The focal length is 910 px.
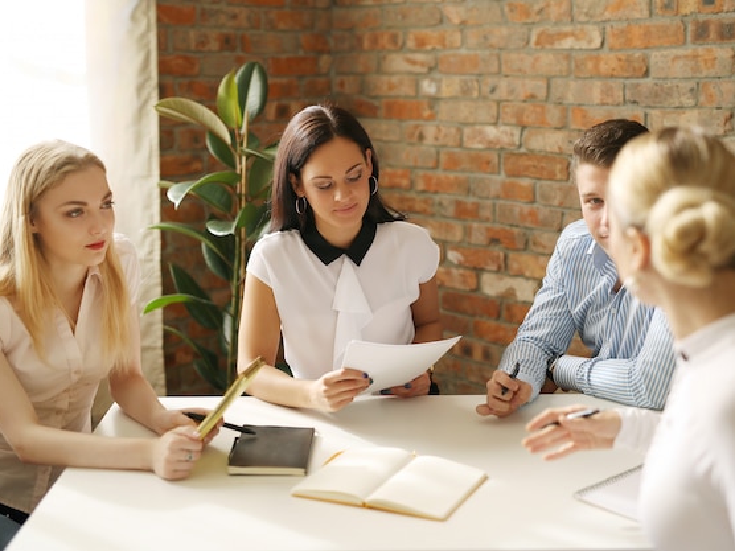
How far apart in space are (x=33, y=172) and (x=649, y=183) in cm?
127

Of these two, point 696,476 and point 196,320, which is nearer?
point 696,476

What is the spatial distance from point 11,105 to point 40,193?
1113 mm

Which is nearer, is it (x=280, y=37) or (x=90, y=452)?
(x=90, y=452)

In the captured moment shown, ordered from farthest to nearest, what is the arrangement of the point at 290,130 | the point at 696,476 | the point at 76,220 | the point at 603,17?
the point at 603,17, the point at 290,130, the point at 76,220, the point at 696,476

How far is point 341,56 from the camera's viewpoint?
3.67m

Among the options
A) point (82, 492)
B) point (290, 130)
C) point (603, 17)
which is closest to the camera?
point (82, 492)

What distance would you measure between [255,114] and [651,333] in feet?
5.12

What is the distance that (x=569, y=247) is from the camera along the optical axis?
7.45 feet

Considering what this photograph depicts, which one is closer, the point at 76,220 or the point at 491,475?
the point at 491,475

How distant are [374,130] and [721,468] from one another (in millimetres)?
2591

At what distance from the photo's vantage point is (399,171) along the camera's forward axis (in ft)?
11.6

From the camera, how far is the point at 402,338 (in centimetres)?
239

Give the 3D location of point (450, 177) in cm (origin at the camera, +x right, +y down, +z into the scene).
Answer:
(31, -36, 336)

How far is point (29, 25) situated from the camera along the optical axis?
2.86 metres

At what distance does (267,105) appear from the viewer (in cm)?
352

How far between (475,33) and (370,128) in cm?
61

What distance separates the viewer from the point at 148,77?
3110 mm

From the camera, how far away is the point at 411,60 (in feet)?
11.2

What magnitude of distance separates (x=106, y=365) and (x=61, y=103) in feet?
4.20

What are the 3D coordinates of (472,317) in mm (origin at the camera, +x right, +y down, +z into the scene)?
(391, 157, 3382)

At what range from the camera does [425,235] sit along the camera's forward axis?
2396 millimetres

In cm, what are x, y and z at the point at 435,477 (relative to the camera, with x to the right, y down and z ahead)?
(12, 35, 156)
